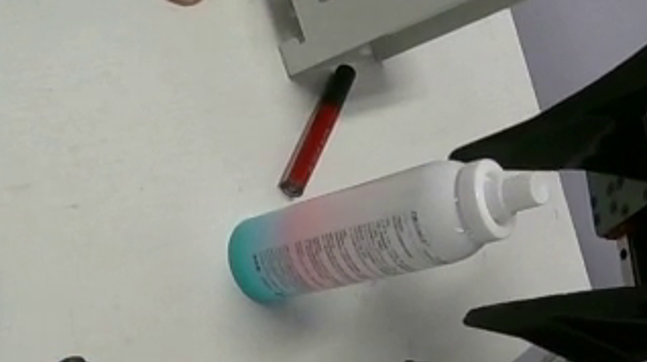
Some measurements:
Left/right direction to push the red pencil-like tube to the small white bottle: right.
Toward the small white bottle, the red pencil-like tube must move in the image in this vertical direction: down.
